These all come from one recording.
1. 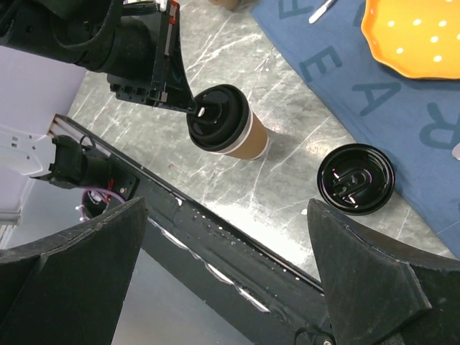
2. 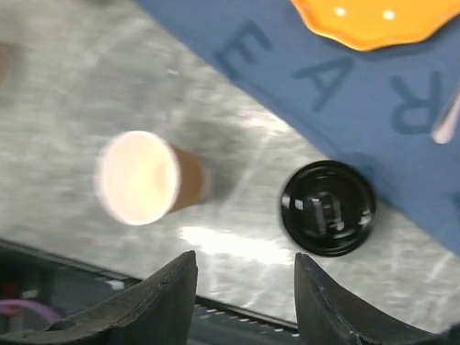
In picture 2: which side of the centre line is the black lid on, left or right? right
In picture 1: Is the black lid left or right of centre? right
